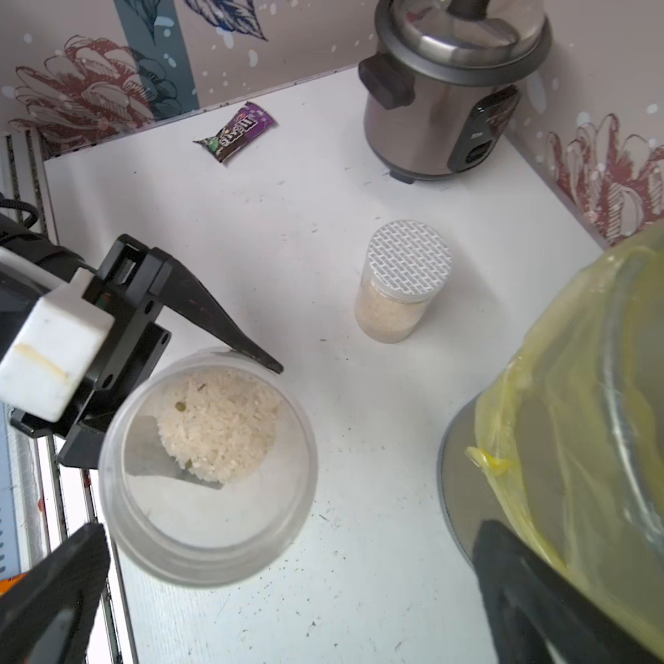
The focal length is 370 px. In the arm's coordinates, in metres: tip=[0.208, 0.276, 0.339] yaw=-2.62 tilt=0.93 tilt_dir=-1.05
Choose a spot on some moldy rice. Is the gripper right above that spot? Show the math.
Moldy rice: at (217, 426)
Spot straight below the gripper: (292, 531)
Offset right in the picture ≈ -0.038 m
Offset up in the picture ≈ 0.045 m
Picture right, in the arm's axes = (cos(yaw), sin(yaw)) = (cos(-2.62), sin(-2.62)) = (-0.867, -0.498)
Picture up, in the arm's axes = (-sin(yaw), cos(yaw)) = (0.498, -0.867)
Move = offset right × picture right + offset up × picture up = -0.038 × (-0.867, -0.498) + 0.045 × (0.498, -0.867) = (0.055, -0.020) m
New position = tip + move = (0.208, 0.276) + (0.055, -0.020) = (0.263, 0.256) m
Length of the move = √(0.055² + (-0.020)²) = 0.059 m
Lined up (within 0.02 m)? 0.059 ≥ 0.02, so no
